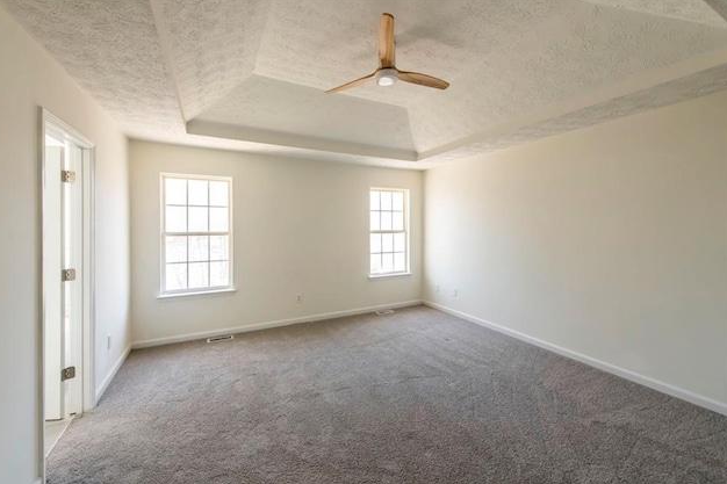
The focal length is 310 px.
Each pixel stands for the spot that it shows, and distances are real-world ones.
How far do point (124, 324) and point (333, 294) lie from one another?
8.69 feet

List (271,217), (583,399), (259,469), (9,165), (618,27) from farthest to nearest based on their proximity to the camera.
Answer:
(271,217), (583,399), (618,27), (259,469), (9,165)

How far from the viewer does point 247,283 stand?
429 cm

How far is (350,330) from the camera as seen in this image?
4.35 metres

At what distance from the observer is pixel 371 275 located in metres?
5.24

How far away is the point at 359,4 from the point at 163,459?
130 inches

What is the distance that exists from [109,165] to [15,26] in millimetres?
1557

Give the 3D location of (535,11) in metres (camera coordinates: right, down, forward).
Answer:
(1.24, -1.67, 2.25)

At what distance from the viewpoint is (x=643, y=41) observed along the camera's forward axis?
7.17 feet

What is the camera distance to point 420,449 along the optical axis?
203 cm

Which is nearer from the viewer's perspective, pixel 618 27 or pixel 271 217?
pixel 618 27

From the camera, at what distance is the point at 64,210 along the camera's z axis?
2.37 m

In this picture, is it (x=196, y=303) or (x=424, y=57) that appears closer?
(x=424, y=57)

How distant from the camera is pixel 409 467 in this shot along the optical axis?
188 centimetres

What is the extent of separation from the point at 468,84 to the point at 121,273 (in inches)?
164

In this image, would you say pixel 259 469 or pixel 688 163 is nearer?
pixel 259 469

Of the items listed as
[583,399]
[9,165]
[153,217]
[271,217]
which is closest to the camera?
[9,165]

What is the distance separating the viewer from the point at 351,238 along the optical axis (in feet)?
16.6

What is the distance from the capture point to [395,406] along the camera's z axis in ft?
8.29

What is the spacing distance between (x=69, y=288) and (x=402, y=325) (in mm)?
3681

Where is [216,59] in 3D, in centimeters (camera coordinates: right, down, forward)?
(-116, -143, 243)

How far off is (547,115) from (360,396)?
3167mm

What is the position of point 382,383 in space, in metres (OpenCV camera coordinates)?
(0.18, 1.32, 2.90)
